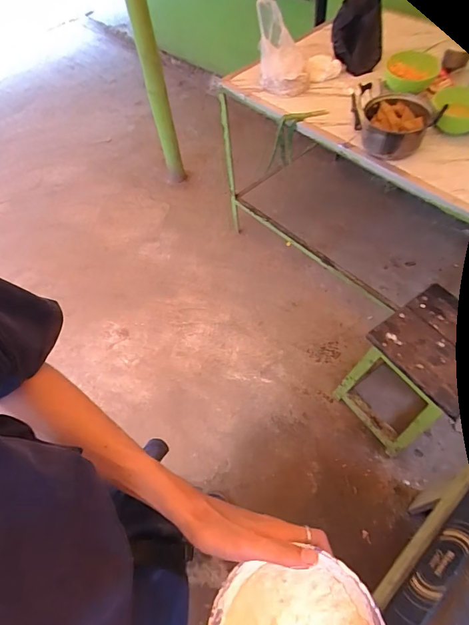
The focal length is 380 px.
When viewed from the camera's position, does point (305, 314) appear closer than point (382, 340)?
No

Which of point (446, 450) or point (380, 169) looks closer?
point (380, 169)

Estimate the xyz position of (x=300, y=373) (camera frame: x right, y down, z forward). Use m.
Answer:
(0.264, 0.243, 1.510)

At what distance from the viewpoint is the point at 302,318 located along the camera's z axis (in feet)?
5.457

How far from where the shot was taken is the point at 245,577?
0.377 m

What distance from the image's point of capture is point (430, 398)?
3.246ft

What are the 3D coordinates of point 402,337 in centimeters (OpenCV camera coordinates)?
(46.9, 7.0, 105.7)

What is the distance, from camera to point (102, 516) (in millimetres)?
317

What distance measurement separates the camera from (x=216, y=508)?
37.9 centimetres

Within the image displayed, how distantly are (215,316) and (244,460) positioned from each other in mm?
605

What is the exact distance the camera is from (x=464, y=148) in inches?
41.78

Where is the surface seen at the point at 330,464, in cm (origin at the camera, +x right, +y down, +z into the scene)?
(33.9, 53.6, 133.5)

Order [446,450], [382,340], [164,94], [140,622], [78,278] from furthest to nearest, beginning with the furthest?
[78,278]
[164,94]
[446,450]
[382,340]
[140,622]

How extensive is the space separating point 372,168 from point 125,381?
1166 mm

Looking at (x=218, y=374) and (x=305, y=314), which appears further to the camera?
(x=305, y=314)

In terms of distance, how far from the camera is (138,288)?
70.57 inches

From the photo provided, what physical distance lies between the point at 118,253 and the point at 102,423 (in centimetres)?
162.6

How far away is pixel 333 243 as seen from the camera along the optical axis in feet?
6.439

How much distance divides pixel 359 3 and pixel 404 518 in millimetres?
1721

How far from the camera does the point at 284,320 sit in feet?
5.442

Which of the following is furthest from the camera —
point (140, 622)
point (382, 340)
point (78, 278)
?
point (78, 278)

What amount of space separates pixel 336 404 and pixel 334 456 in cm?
18.9

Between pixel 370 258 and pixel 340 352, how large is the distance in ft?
1.851
